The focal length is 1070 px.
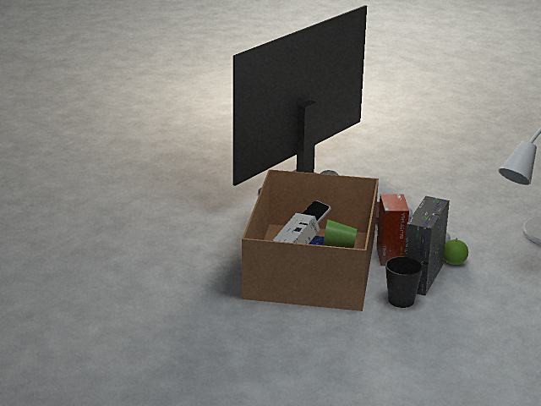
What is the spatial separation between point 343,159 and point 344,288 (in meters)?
0.88

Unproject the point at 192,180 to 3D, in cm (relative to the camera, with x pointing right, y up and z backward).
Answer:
(-23.7, 6.8, -323.5)

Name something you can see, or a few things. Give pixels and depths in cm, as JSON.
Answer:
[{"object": "box", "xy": [391, 227], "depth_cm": 274.1}]

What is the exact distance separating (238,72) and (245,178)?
0.32 meters

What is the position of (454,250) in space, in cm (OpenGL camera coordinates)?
(47.8, -12.4, -276.8)

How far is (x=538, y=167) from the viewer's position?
10.999ft

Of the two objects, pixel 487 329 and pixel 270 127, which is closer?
pixel 487 329

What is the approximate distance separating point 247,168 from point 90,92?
3.760 feet

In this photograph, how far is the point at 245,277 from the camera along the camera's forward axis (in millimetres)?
2610

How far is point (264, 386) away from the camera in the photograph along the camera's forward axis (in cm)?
232.2

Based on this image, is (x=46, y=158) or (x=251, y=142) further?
(x=46, y=158)

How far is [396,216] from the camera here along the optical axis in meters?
2.73

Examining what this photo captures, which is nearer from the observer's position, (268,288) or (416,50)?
(268,288)

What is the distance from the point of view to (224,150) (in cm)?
343.3

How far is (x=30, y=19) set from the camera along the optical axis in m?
4.65

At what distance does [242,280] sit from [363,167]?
34.05 inches

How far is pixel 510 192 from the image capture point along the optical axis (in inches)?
125.75

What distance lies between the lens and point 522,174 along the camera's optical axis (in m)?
2.56
